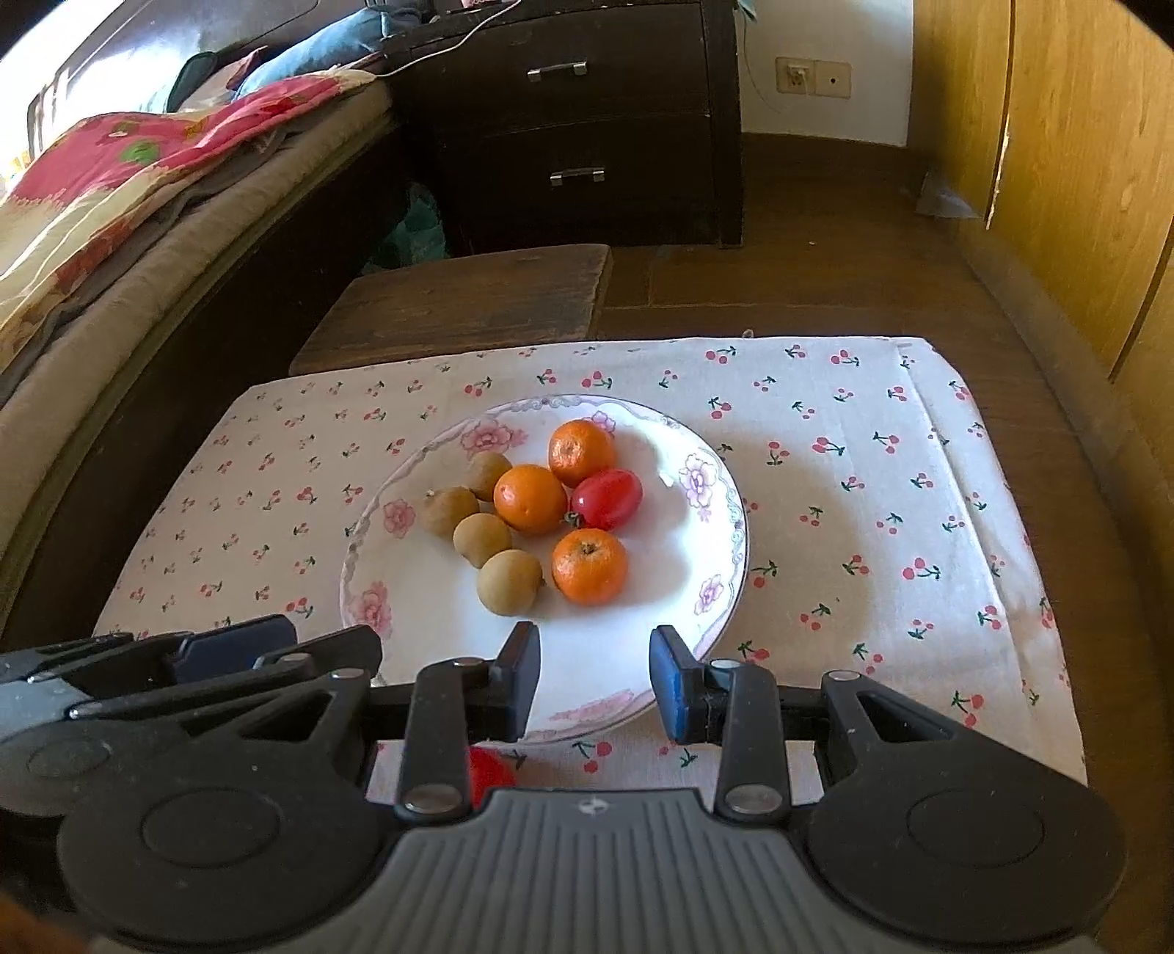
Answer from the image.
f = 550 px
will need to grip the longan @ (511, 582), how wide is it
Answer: 30 millimetres
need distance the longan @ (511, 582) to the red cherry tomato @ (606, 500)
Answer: 57 millimetres
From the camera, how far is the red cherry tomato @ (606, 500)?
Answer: 249 millimetres
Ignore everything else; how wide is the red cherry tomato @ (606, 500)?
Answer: 34 millimetres
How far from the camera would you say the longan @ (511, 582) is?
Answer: 232 millimetres
